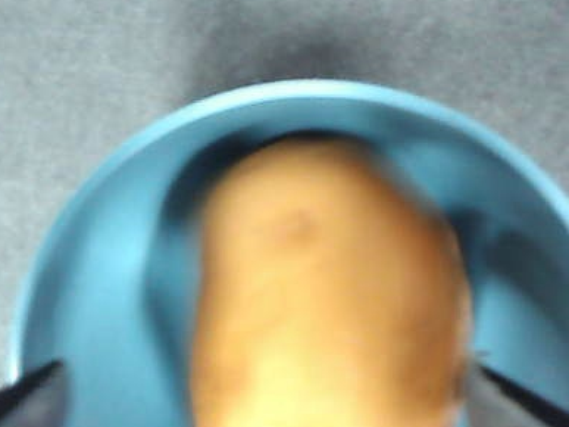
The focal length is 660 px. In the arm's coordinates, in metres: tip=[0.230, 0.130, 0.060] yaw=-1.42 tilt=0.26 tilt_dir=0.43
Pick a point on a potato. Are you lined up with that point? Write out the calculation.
Potato: pixel (325, 360)
Where the gripper would land: (274, 375)
Offset right in the image ≈ 0.010 m
Offset up in the image ≈ 0.007 m
Image right, in the arm's axes = (cos(yaw), sin(yaw)) = (cos(-1.42), sin(-1.42)) = (0.150, -0.989)
Image up, in the arm's axes = (-sin(yaw), cos(yaw)) = (0.989, 0.150)
Move = offset right × image right + offset up × image up = 0.010 × (0.150, -0.989) + 0.007 × (0.989, 0.150) = (0.008, -0.009) m
New position = tip + move = (0.230, 0.130) + (0.008, -0.009) = (0.238, 0.121) m
Length of the move = √(0.008² + (-0.009)²) = 0.012 m
Lined up (within 0.02 m)? 0.012 < 0.02, so yes
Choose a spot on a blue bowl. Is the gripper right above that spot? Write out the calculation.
Blue bowl: pixel (109, 323)
Where the gripper would land: (274, 375)
Offset right in the image ≈ -0.041 m
Offset up in the image ≈ 0.004 m
Image right, in the arm's axes = (cos(yaw), sin(yaw)) = (cos(-1.42), sin(-1.42)) = (0.150, -0.989)
Image up, in the arm's axes = (-sin(yaw), cos(yaw)) = (0.989, 0.150)
Move = offset right × image right + offset up × image up = -0.041 × (0.150, -0.989) + 0.004 × (0.989, 0.150) = (-0.002, 0.041) m
New position = tip + move = (0.230, 0.130) + (-0.002, 0.041) = (0.228, 0.171) m
Length of the move = √((-0.002)² + 0.041²) = 0.041 m
Lined up (within 0.02 m)? 0.041 ≥ 0.02, so no
